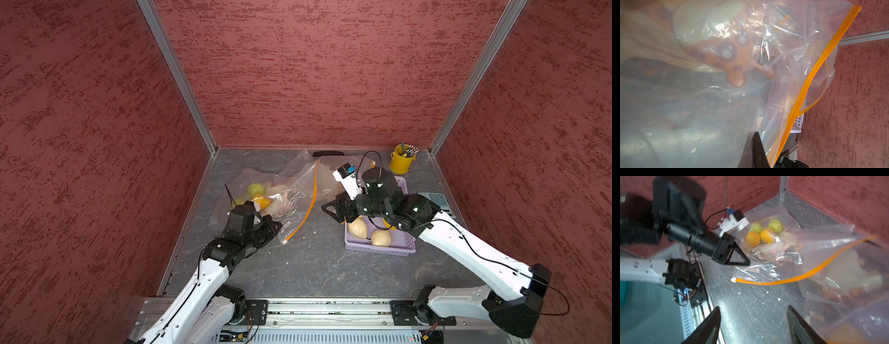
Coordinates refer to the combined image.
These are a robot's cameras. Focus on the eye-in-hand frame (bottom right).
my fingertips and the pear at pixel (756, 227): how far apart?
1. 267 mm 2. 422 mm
2. 422 mm
